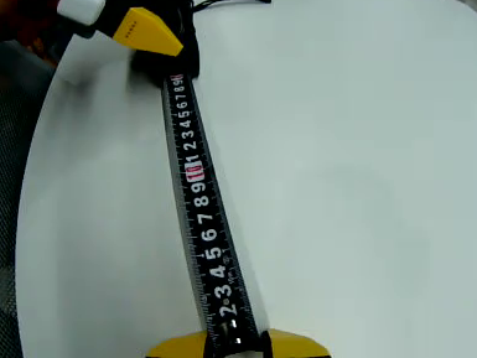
Q: Hey, how wide's the numbered dark blade? No need to be exact.
A: 1 inch
Q: How far is the numbered dark blade from me, looking through this camera? No need to be exact.
A: 5 inches
